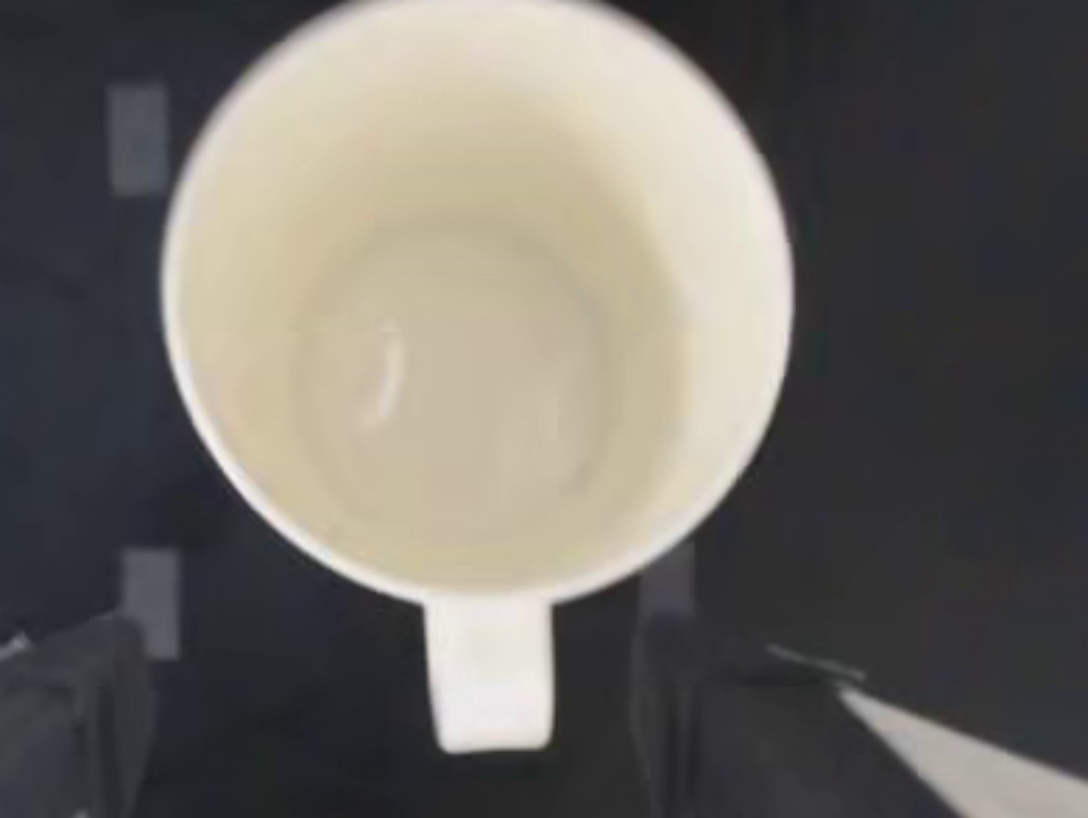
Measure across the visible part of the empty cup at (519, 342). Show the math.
Physical size ≈ 8.2 cm
Edges: (280, 46), (680, 540)
Size in the image = sqrt((680 - 280)^2 + (540 - 46)^2) = 636 px
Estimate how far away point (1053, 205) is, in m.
0.311
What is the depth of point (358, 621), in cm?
31.0
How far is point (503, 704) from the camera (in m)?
0.234
